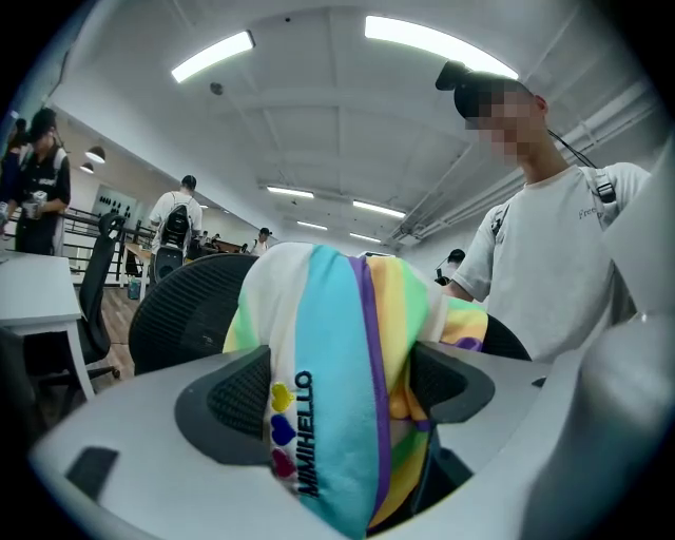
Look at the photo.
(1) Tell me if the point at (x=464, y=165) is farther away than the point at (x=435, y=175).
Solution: No.
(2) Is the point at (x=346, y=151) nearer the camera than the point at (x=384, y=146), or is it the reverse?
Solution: point at (x=384, y=146)
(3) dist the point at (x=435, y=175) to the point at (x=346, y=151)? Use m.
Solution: 1.94
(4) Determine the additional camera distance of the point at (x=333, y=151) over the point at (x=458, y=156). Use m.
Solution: 0.86
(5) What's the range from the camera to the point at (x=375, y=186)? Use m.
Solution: 3.80
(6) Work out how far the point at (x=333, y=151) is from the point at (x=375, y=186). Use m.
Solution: 1.41
